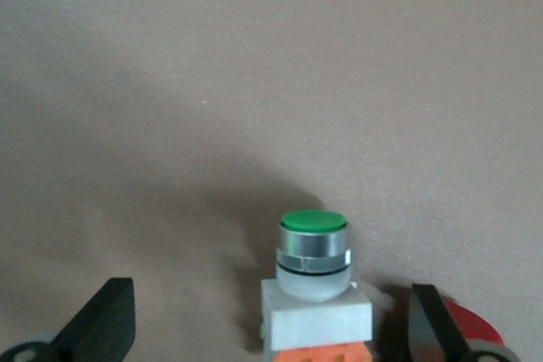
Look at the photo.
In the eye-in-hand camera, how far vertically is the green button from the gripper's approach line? 3.2 cm up.
